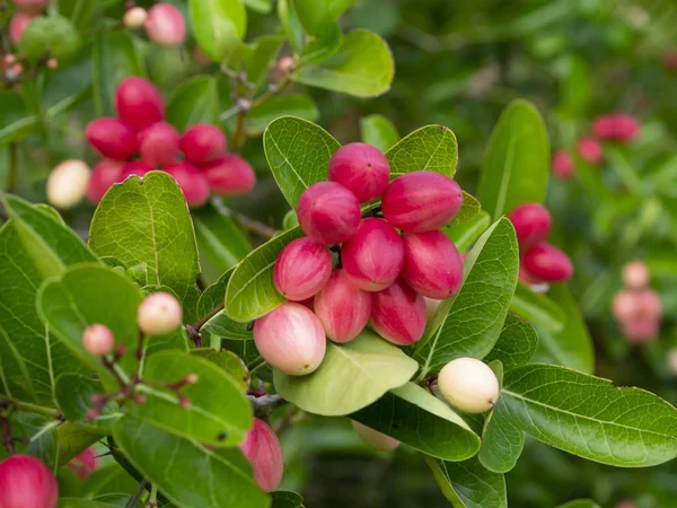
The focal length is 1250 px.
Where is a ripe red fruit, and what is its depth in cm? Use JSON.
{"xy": [421, 201], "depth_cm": 29.8}
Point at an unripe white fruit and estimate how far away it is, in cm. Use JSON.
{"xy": [468, 385], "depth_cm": 30.3}
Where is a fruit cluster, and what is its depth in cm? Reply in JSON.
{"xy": [538, 247], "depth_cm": 42.1}
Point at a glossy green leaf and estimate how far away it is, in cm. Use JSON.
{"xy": [349, 376], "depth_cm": 29.7}
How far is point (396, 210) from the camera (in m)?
0.303
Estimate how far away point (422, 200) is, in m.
0.298
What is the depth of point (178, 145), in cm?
39.5
